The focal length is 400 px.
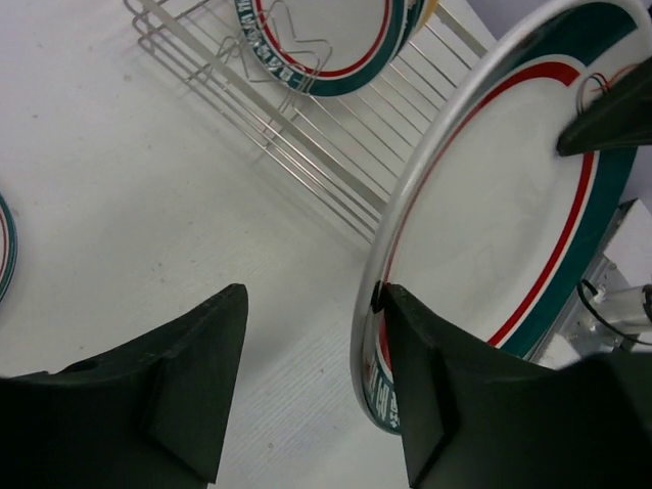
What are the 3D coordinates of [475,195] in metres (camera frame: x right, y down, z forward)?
(0.067, -0.022, 0.178)

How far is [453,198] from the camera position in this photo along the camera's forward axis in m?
0.17

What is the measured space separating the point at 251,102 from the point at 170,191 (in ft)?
0.50

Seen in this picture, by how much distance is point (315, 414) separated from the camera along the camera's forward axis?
1.297 feet

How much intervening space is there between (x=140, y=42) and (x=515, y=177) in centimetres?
43.0

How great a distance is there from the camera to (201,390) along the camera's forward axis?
9.9 centimetres

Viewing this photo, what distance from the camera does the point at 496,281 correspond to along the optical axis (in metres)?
0.22

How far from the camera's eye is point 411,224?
0.15 meters

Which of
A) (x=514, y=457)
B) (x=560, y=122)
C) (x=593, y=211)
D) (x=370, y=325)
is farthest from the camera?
(x=593, y=211)

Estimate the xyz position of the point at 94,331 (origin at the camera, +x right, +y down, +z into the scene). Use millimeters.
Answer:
(-199, 75, 341)

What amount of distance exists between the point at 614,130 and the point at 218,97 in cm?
39.5

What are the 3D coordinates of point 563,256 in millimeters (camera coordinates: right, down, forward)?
(139, 7, 231)

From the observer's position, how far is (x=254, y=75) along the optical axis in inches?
19.22

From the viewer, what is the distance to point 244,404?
14.65 inches

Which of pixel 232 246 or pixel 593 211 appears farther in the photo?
pixel 232 246

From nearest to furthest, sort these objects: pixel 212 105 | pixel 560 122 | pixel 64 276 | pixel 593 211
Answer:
pixel 560 122 < pixel 593 211 < pixel 64 276 < pixel 212 105

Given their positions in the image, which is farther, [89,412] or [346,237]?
[346,237]

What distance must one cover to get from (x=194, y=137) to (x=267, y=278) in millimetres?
172

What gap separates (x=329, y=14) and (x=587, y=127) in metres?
0.36

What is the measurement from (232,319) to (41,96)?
385mm

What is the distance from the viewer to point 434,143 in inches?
4.42

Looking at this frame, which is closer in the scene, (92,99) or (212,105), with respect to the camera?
(92,99)

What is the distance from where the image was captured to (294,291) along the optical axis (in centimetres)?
42.6
